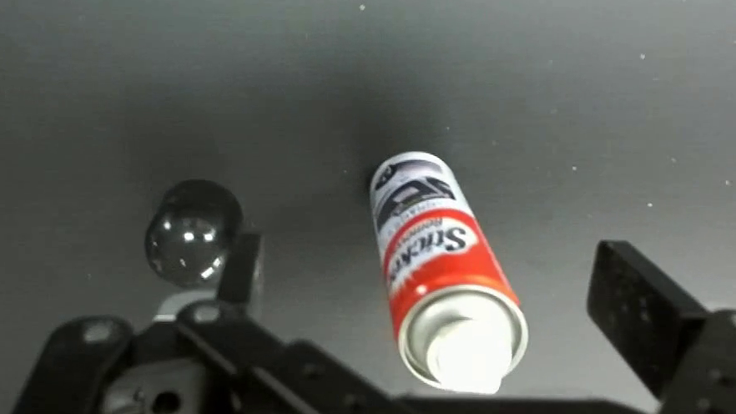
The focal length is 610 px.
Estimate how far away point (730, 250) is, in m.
0.393
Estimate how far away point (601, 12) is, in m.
0.333
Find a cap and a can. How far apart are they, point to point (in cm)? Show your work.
Cap: at (469, 350), depth ≈ 23.3 cm
Can: at (455, 302), depth ≈ 23.8 cm
Gap across the image ≈ 1.8 cm
Depth gap = 23.8 - 23.3 = 0.5 cm
Straight-line distance = sqrt(gap across the image^2 + depth gap^2) = sqrt(1.8^2 + 0.5^2) = 1.9 cm
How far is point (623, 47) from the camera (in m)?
0.341
